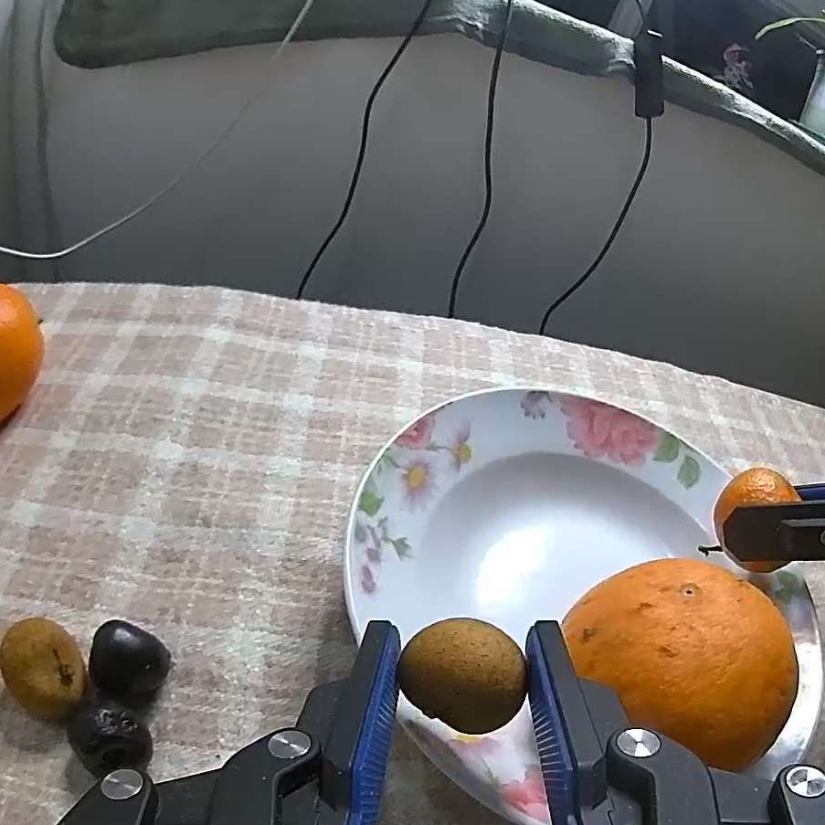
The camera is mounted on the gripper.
Which side, left or right, should the arm veer to deliberately nudge the big orange at (685, 663)? Answer: right
Sliding the big orange at (685, 663) straight sideways out of the frame, which way is the shorter trip, left or right? Answer: right
